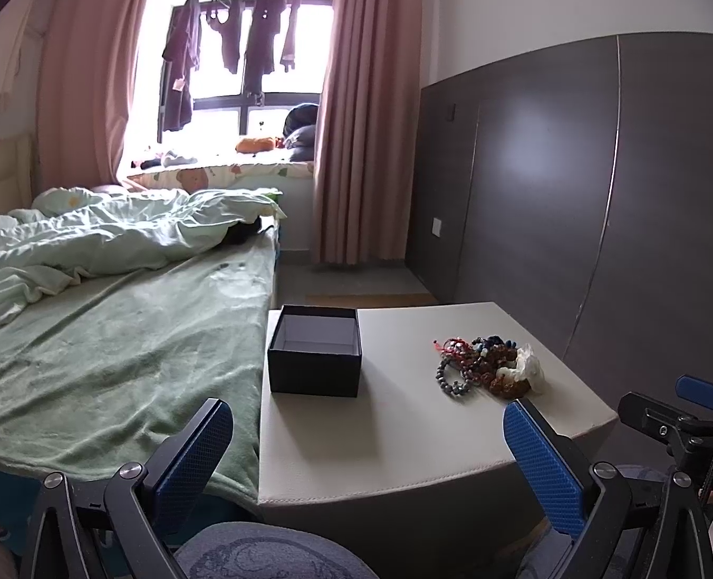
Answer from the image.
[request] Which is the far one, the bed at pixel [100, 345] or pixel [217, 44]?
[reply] Pixel [217, 44].
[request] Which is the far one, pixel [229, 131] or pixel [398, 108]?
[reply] Pixel [229, 131].
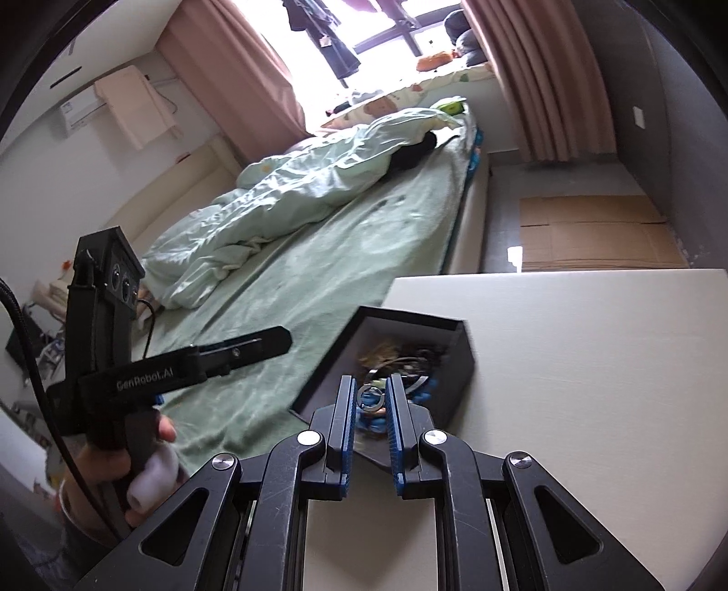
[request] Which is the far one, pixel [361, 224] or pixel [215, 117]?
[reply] Pixel [215, 117].
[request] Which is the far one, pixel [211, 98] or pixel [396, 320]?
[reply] Pixel [211, 98].
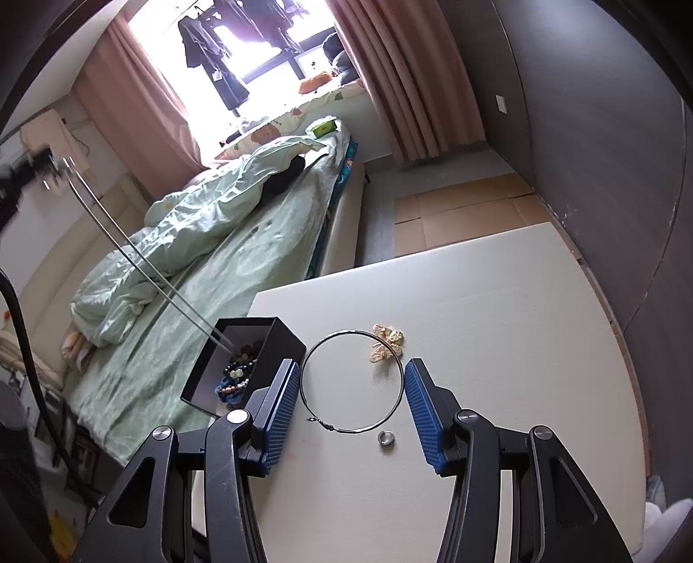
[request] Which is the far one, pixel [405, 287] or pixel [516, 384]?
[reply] Pixel [405, 287].
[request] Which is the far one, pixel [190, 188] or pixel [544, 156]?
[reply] Pixel [190, 188].
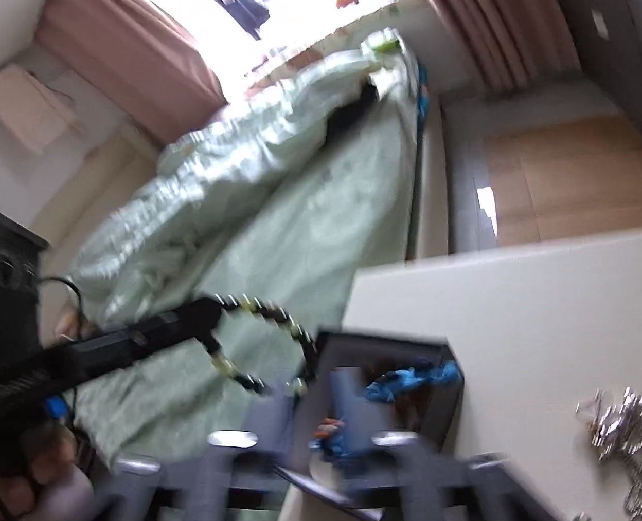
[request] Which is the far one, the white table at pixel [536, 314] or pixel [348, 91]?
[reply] Pixel [348, 91].
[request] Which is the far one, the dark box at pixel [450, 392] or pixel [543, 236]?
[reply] Pixel [543, 236].
